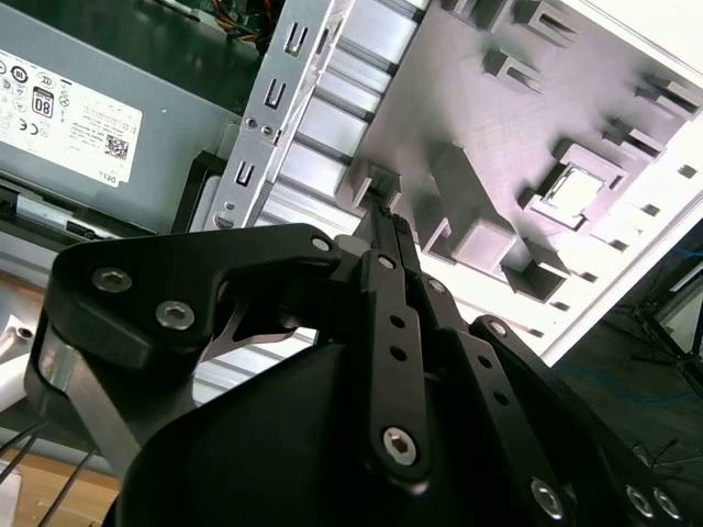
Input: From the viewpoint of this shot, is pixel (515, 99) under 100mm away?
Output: No.
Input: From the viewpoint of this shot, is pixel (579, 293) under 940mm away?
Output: Yes.
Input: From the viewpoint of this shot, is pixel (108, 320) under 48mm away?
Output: No.
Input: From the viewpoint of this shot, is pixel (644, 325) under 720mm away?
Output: No.
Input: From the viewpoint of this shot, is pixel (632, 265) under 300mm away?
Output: No.
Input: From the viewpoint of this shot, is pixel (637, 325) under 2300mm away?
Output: Yes.
